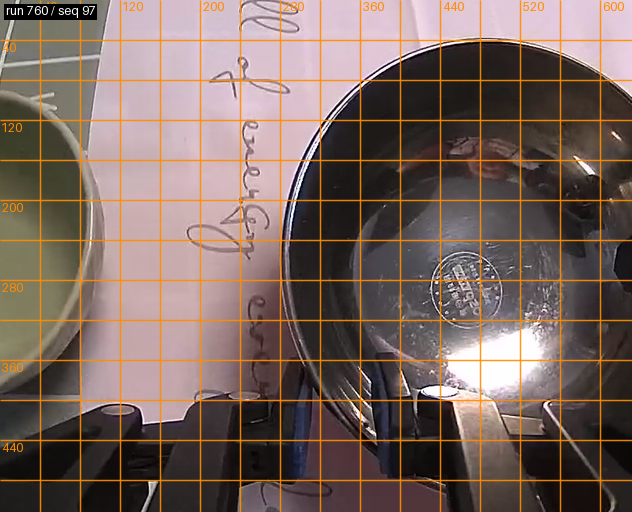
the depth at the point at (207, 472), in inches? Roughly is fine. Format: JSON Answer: {"value_in": 3}
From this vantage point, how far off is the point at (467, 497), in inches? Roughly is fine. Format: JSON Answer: {"value_in": 3}
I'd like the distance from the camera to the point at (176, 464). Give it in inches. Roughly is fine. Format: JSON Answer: {"value_in": 3}
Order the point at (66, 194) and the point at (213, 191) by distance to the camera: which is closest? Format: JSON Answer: {"value": "point at (66, 194)"}
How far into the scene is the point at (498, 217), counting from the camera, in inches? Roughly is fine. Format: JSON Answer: {"value_in": 7}
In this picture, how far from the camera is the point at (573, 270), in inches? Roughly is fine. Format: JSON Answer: {"value_in": 7}
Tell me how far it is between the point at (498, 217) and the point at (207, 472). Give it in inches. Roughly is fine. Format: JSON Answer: {"value_in": 5}
